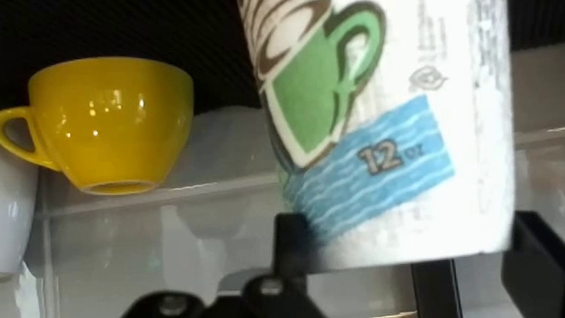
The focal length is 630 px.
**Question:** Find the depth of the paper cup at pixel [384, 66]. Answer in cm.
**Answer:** 14.1 centimetres, roughly.

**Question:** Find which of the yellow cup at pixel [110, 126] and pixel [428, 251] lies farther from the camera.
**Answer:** The yellow cup at pixel [110, 126] lies farther out.

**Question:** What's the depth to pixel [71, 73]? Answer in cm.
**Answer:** It's roughly 33.0 centimetres from the lens.

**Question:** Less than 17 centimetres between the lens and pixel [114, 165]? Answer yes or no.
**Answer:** No

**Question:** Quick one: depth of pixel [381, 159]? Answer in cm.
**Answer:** Somewhere near 14.4 centimetres.

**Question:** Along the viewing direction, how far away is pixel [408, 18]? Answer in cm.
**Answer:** Estimated at 13.9 centimetres.

